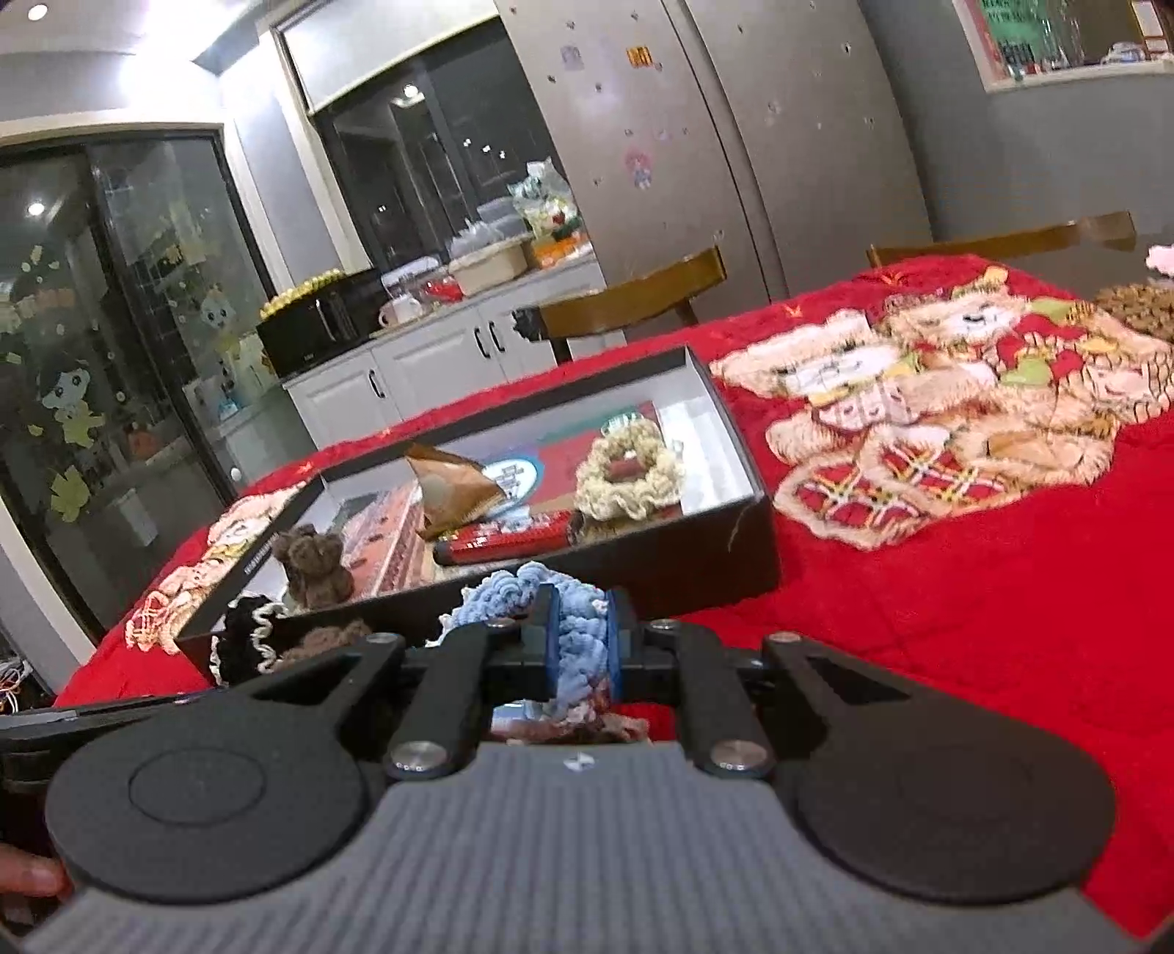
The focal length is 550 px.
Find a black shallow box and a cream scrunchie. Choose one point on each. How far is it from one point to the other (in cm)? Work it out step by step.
Black shallow box: pixel (711, 555), depth ≈ 19.0 cm
Cream scrunchie: pixel (601, 498), depth ≈ 26.6 cm
Gap across the image ≈ 4.0 cm
Depth gap = 26.6 − 19.0 = 7.6 cm
Distance = √(gap across the image² + depth gap²) = √(4.0² + 7.6²) = 8.6 cm
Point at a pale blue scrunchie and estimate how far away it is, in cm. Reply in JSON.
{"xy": [503, 594], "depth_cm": 15.8}
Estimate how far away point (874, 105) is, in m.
1.044
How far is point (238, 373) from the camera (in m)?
1.976
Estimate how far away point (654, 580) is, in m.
0.196
